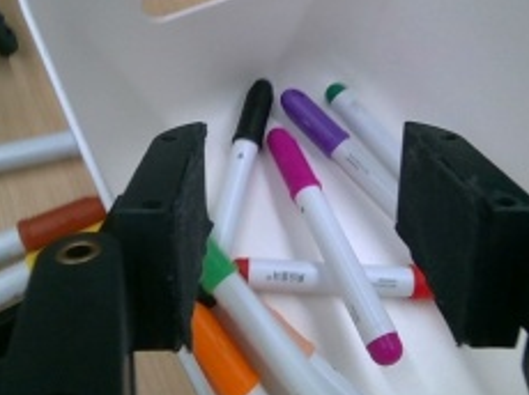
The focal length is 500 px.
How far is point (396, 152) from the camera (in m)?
0.284
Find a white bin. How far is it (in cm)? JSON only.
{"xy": [433, 8], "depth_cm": 24.4}
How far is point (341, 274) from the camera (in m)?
0.237
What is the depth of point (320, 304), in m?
0.249
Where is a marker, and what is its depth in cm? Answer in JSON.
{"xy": [371, 320], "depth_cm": 22.3}
